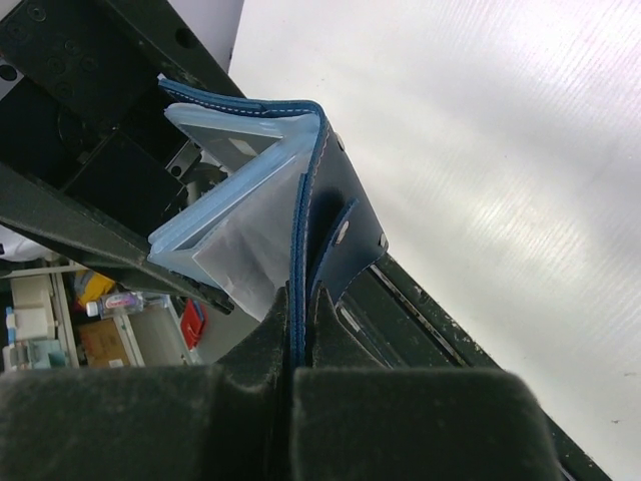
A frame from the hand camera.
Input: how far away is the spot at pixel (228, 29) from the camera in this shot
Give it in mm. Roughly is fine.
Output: 667
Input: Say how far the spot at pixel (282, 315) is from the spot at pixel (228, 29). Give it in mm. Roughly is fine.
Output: 692
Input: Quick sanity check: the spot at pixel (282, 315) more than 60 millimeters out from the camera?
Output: Yes
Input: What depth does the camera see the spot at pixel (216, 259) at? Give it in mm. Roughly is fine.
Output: 114
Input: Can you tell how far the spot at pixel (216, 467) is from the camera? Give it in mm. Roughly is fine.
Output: 39
